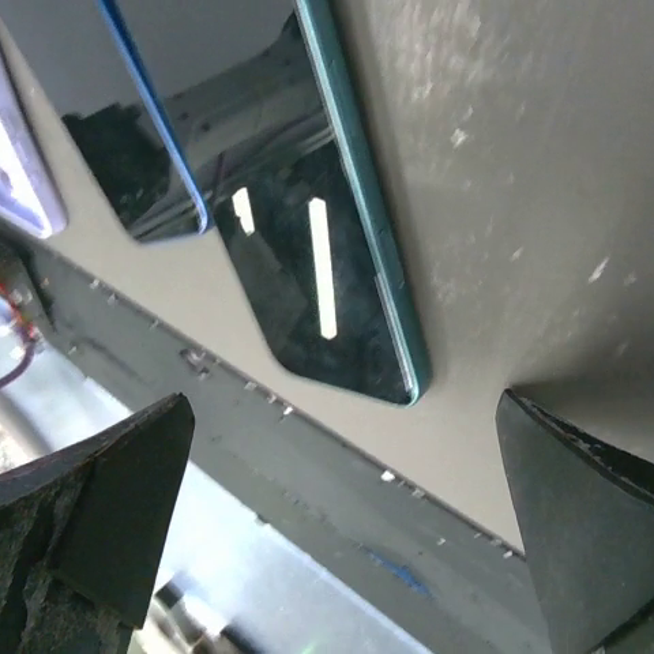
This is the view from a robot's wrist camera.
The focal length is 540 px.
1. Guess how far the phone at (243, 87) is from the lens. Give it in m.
0.137 m
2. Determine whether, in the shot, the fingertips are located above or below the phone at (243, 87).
Below
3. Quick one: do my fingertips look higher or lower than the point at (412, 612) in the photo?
Higher
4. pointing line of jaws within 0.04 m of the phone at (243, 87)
No
